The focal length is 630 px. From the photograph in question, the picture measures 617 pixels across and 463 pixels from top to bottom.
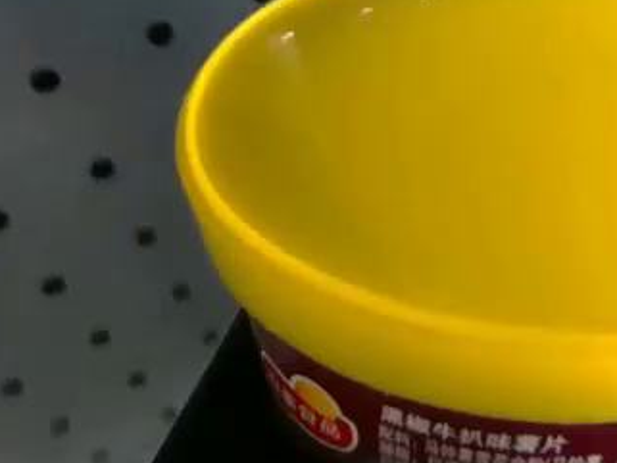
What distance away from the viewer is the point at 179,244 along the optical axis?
0.668 feet

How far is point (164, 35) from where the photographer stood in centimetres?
16.6

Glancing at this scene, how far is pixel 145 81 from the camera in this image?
0.556ft

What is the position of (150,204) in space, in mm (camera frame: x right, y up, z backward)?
(-44, 7, -191)

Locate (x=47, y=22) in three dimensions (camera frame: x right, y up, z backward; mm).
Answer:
(-57, 46, -152)

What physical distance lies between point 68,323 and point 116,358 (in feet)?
0.080

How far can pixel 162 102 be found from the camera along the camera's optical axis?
6.87 inches

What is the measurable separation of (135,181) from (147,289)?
4.0 cm

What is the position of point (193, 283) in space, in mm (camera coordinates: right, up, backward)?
(-37, -17, -215)

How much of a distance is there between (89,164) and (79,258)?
0.030 meters

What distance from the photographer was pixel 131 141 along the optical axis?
7.00 inches

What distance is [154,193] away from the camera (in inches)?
7.46

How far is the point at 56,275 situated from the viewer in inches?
7.52

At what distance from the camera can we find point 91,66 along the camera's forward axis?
0.162m

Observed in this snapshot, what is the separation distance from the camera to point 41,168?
0.565 feet
